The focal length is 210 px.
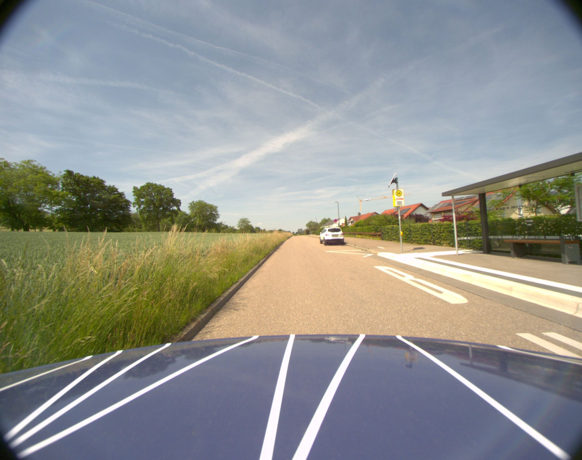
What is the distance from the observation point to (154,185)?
3067 inches

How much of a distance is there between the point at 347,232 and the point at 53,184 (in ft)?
181

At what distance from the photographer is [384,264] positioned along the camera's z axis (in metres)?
9.03

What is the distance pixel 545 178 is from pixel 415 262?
4.25m

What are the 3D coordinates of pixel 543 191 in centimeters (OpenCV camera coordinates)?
(944, -142, 762)

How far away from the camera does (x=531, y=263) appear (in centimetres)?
649

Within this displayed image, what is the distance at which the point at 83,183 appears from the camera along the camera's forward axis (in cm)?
4347

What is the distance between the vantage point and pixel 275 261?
10882 mm

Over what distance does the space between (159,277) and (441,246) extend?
13915mm

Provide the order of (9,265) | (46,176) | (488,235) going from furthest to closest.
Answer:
(46,176) > (488,235) > (9,265)

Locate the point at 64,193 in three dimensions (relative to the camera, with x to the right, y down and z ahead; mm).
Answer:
(-41089, -6620, 38086)

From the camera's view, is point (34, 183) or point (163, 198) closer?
point (34, 183)

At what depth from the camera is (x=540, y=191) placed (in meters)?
7.53

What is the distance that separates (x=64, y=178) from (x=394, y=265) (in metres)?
60.7

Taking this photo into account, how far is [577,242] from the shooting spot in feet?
19.4

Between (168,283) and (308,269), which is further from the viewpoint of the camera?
(308,269)

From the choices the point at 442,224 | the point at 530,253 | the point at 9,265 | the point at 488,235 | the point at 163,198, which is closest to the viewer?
the point at 9,265

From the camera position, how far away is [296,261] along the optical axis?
1059 cm

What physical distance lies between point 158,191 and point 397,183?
3449 inches

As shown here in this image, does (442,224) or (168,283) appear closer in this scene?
(168,283)

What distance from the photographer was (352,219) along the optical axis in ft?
216

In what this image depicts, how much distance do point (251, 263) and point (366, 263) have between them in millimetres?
5079

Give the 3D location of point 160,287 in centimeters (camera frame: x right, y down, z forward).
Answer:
(-214, 95, 343)
